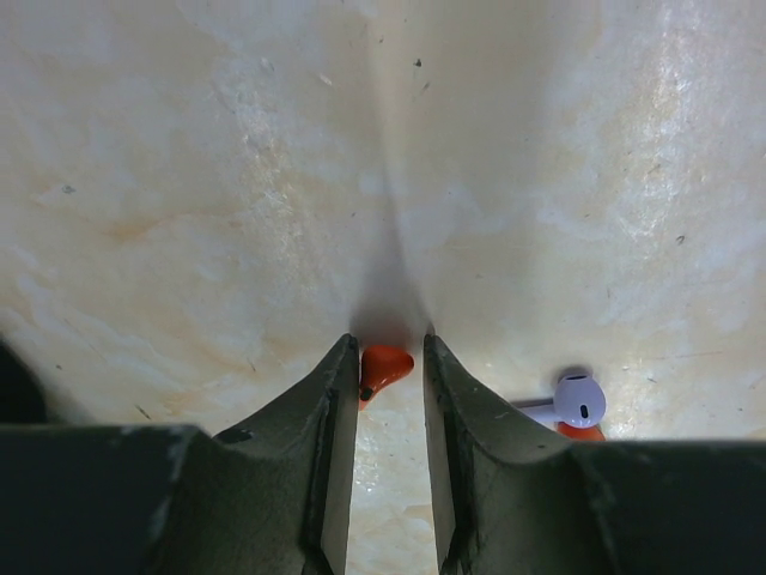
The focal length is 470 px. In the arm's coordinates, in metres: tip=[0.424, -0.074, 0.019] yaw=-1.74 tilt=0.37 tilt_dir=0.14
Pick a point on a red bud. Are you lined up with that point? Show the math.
Red bud: pixel (383, 369)
Where the gripper would land: (392, 348)
Gap right in the image ≈ -0.002 m
Gap up in the image ≈ -0.005 m
Image right, in the arm's axes = (cos(yaw), sin(yaw)) = (cos(-1.74), sin(-1.74)) = (-0.168, -0.986)
Image up, in the arm's axes = (-sin(yaw), cos(yaw)) = (0.986, -0.168)
Move = gap right × image right + gap up × image up = -0.002 × (-0.168, -0.986) + (-0.005) × (0.986, -0.168) = (-0.005, 0.003) m
Target = tip + move = (0.424, -0.074) + (-0.005, 0.003) = (0.419, -0.071) m
Length of the move = √((-0.005)² + 0.003²) = 0.006 m
Lined up (within 0.02 m)? 0.006 < 0.02, so yes
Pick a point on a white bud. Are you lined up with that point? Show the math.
White bud: pixel (579, 399)
Where the gripper would land: (392, 348)
Gap right in the image ≈ 0.060 m
Gap up in the image ≈ -0.012 m
Image right, in the arm's axes = (cos(yaw), sin(yaw)) = (cos(-1.74), sin(-1.74)) = (-0.168, -0.986)
Image up, in the arm's axes = (-sin(yaw), cos(yaw)) = (0.986, -0.168)
Move = gap right × image right + gap up × image up = 0.060 × (-0.168, -0.986) + (-0.012) × (0.986, -0.168) = (-0.022, -0.057) m
Target = tip + move = (0.424, -0.074) + (-0.022, -0.057) = (0.402, -0.131) m
Length of the move = √((-0.022)² + (-0.057)²) = 0.061 m
Lined up (within 0.02 m)? 0.061 ≥ 0.02, so no
